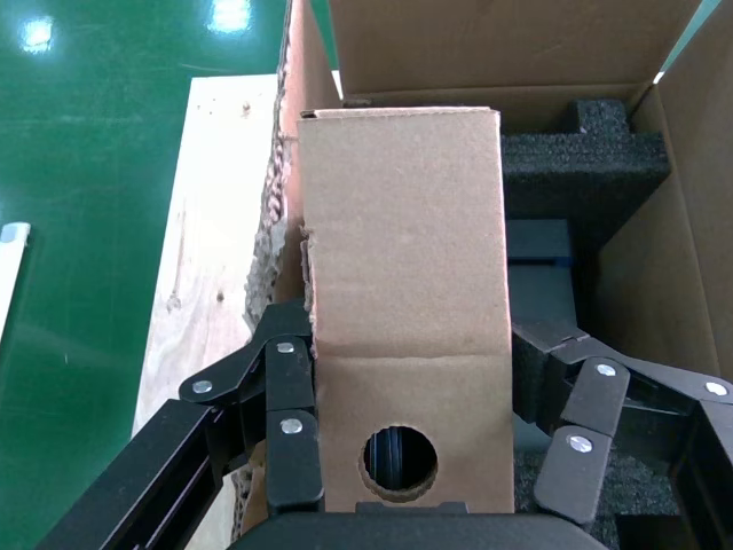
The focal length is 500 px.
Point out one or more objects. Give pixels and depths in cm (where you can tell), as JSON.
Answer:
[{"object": "black foam", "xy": [584, 172], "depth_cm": 40.7}, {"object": "small box", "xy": [403, 265]}]

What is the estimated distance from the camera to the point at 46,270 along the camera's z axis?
1273 millimetres

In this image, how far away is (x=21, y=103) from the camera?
1437 millimetres

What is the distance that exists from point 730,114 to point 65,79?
1.64m

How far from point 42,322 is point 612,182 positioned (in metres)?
1.32

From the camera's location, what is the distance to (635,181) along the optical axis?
41.2 centimetres

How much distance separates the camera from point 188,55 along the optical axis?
139.4 centimetres

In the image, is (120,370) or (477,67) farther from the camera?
(120,370)

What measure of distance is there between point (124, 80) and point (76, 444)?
3.235ft

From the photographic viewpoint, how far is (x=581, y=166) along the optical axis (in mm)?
408

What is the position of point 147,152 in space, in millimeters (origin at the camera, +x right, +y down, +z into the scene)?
(-590, -328, 1326)

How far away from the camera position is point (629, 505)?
34.0 centimetres

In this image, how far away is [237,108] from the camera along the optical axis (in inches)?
49.40

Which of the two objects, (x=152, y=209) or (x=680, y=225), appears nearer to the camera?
(x=680, y=225)

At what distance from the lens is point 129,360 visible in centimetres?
117.4

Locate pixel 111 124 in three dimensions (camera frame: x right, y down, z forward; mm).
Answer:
(-710, -419, 1371)

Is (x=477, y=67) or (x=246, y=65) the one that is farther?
(x=246, y=65)

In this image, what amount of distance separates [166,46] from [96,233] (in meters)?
0.58
